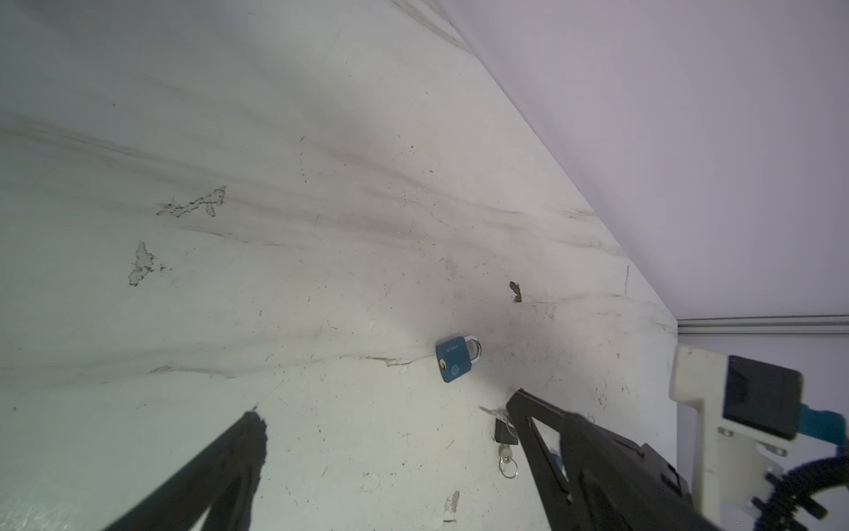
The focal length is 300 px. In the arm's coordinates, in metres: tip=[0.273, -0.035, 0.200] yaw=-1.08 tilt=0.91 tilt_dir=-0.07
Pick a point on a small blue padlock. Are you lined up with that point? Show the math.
Small blue padlock: at (455, 362)
Where the gripper would land if it went straight down: (284, 383)
Gap right in the picture ≈ 0.170 m
Gap up in the picture ≈ 0.010 m
Picture right, in the arm's axes = (cos(yaw), sin(yaw)) = (cos(-1.08), sin(-1.08)) = (0.471, -0.882)
Picture up, in the arm's axes = (-sin(yaw), cos(yaw)) = (0.882, 0.471)
Move = gap right × picture right + gap up × picture up = 0.170 × (0.471, -0.882) + 0.010 × (0.882, 0.471) = (0.089, -0.145) m
New position = tip + move = (0.273, -0.035) + (0.089, -0.145) = (0.362, -0.180) m
Length of the move = √(0.089² + (-0.145)²) = 0.170 m
Lined up (within 0.02 m)? 0.170 ≥ 0.02, so no
